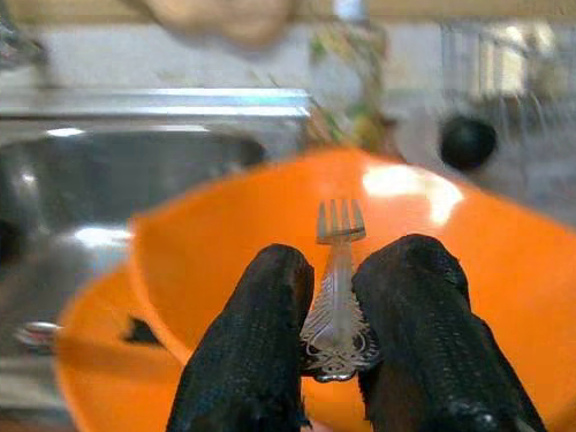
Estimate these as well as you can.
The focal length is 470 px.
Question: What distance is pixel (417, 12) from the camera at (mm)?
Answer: 562 mm.

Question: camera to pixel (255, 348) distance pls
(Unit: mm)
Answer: 66 mm.

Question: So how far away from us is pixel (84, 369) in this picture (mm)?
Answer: 204 mm.

